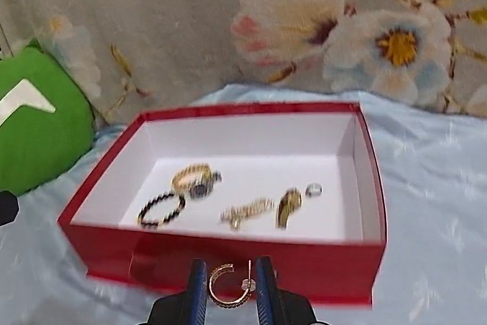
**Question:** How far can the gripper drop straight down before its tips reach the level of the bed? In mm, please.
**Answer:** The drop is 174 millimetres.

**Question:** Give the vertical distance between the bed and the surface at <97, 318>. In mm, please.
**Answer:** It's 0 millimetres up.

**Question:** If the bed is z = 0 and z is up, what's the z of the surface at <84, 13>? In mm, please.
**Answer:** Its height is 276 millimetres.

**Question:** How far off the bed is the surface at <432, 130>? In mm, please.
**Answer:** It's 55 millimetres up.

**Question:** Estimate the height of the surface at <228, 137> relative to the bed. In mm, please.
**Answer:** It's 51 millimetres up.

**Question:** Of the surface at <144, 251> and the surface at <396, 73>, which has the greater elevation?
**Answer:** The surface at <396, 73> is higher.

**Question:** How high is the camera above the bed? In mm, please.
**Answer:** The camera is at 279 millimetres.

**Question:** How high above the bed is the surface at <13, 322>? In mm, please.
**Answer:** It's 0 millimetres up.

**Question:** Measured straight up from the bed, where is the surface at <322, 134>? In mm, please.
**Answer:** It's 57 millimetres up.

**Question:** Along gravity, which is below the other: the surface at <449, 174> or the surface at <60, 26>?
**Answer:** The surface at <449, 174> is lower.

